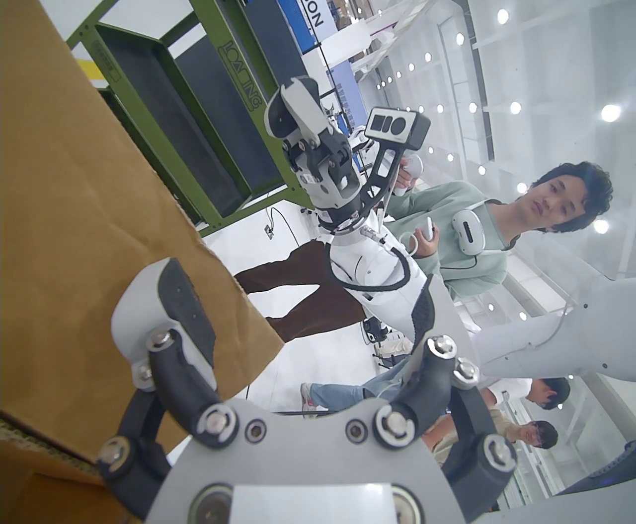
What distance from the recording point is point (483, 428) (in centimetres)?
6.8

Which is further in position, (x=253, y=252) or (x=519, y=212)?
(x=253, y=252)

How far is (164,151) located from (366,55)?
20.591ft

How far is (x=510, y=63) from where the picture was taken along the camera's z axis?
3047 millimetres

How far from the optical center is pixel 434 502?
46 millimetres

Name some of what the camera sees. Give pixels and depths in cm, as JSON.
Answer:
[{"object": "cart", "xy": [198, 123], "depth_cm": 93.9}]

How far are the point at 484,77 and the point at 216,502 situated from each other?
221.15 inches

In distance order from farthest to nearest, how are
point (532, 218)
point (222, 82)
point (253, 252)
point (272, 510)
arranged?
point (253, 252) > point (222, 82) > point (532, 218) > point (272, 510)

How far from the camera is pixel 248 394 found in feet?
4.480

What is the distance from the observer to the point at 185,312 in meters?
0.091

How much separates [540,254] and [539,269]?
0.319m

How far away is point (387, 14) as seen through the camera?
13.303 feet

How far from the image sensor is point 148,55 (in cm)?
77.6

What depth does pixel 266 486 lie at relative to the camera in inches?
1.95

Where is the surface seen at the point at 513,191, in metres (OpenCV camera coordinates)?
(3.625, -1.297, 4.008)

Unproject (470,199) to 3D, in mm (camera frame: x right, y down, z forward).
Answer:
(580, -235, 832)

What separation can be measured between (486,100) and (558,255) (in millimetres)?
2866

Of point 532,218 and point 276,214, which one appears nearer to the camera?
point 532,218
